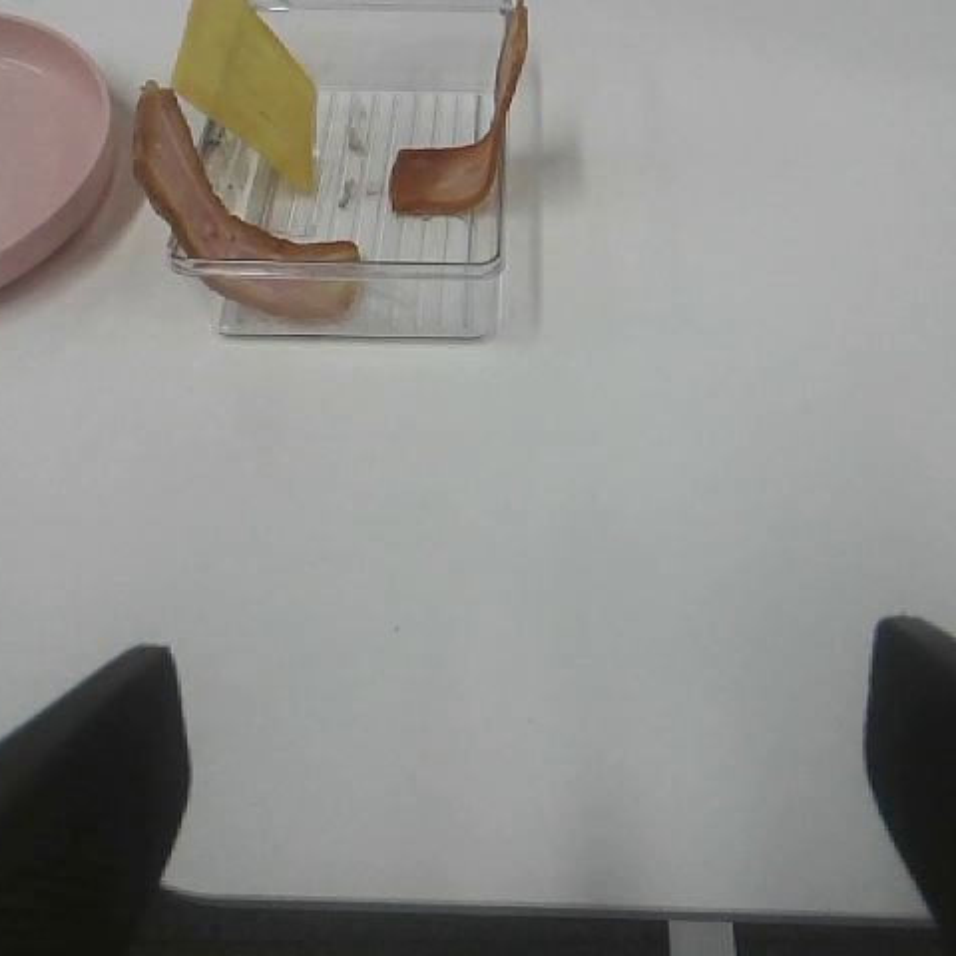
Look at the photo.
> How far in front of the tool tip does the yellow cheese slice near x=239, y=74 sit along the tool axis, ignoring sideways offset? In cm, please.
38 cm from the fingertips.
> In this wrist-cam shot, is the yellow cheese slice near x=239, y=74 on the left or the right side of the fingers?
Left!
